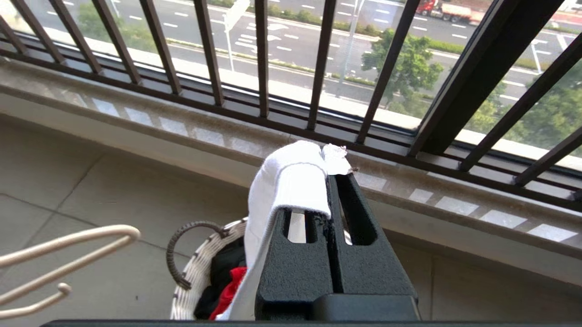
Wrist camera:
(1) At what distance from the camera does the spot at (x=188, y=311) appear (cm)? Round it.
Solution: 56
